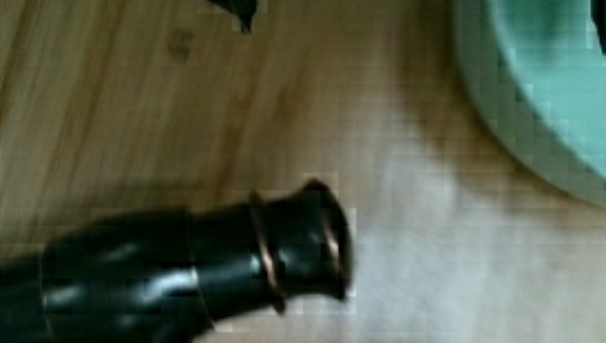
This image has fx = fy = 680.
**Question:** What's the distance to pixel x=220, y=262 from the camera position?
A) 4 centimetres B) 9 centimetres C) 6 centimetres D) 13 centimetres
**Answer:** D

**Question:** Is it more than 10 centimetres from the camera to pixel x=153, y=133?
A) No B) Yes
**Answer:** B

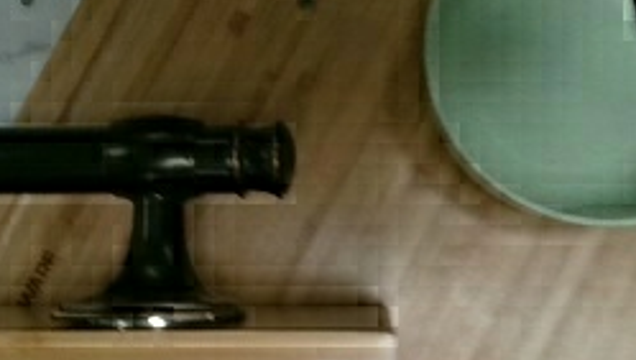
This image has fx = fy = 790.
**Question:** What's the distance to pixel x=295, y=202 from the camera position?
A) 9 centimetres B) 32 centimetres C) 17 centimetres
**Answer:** B

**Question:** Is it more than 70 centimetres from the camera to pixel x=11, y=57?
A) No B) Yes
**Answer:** A

